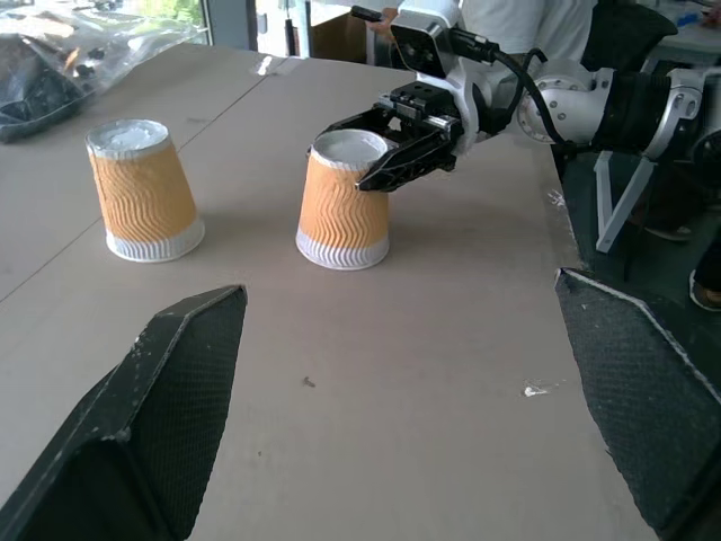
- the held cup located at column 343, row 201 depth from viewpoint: 29.8 centimeters.
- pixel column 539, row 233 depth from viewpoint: 38.1 centimeters.
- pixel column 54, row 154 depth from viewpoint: 43.2 centimeters.
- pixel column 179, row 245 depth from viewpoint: 33.2 centimeters.
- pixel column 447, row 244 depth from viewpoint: 36.3 centimeters.
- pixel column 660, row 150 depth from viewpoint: 31.5 centimeters.
